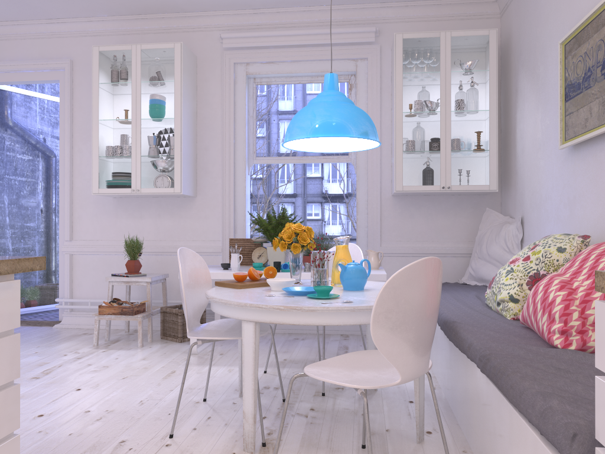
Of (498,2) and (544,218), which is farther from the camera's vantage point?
(498,2)

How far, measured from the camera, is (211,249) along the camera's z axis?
15.9ft

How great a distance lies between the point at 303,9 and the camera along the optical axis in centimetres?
472

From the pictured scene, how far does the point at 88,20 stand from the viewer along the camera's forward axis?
16.2ft

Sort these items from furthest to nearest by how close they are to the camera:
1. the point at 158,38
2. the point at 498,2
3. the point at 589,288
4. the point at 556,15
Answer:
the point at 158,38 → the point at 498,2 → the point at 556,15 → the point at 589,288

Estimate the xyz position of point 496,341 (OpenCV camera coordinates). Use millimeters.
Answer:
(779, 459, 2103)

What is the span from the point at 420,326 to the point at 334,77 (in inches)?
68.5

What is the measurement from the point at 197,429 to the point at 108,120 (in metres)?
3.08

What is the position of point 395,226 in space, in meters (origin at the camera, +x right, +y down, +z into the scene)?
(0.83, -0.01, 4.68)

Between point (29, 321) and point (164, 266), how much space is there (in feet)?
4.78

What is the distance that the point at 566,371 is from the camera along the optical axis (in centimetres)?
162

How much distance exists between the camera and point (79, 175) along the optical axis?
5.02m

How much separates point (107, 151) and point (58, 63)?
1203mm

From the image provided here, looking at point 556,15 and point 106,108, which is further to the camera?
point 106,108

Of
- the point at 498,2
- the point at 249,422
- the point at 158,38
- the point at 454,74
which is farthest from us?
the point at 158,38

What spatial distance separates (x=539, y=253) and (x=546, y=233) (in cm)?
91

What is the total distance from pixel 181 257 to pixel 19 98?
13.8ft

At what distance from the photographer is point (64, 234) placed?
509 centimetres

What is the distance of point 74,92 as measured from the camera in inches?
198

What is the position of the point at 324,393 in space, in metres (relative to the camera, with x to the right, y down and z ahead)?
(0.12, 0.93, 2.94)

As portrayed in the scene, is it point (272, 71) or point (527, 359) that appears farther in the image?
point (272, 71)

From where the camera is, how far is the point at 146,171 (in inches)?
178

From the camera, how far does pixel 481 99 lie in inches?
166
